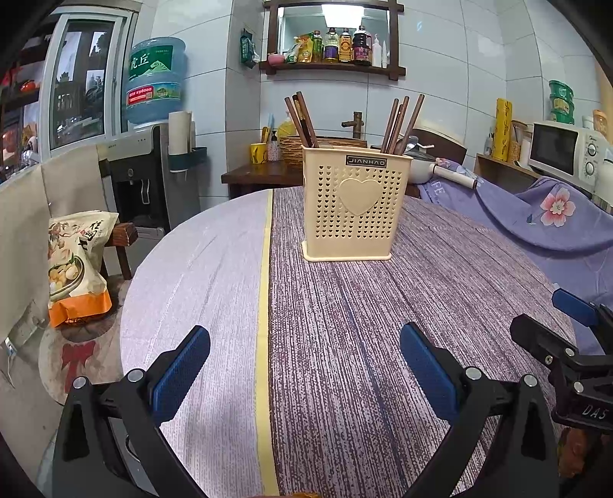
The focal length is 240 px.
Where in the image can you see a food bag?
[77, 264]

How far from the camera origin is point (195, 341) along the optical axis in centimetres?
9.4

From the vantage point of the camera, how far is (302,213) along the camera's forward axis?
1.607 feet

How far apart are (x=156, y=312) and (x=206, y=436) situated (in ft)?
0.52

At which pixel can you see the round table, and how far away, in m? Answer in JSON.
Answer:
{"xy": [337, 337], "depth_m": 0.215}

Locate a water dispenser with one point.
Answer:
(153,153)

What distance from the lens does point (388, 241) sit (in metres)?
0.33

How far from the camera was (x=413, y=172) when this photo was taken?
2.519 feet

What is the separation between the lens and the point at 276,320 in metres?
0.23

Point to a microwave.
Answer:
(563, 151)

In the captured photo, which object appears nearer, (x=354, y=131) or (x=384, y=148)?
(x=384, y=148)

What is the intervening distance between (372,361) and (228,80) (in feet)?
3.54

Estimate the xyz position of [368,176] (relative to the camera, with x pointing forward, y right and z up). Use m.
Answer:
(0.270, 0.077, 0.101)

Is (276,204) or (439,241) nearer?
(439,241)

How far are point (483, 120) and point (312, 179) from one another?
1.38 metres

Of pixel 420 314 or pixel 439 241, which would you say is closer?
pixel 420 314

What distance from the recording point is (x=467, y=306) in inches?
9.64

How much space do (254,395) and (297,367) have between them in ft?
0.15

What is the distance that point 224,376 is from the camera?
171 millimetres

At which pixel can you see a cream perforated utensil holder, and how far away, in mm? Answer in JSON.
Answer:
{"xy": [354, 208], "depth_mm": 292}

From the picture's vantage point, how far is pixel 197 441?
0.12 m

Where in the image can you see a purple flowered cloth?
(536,214)

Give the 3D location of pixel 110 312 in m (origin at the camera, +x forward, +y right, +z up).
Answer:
(0.336, -0.387, -0.108)
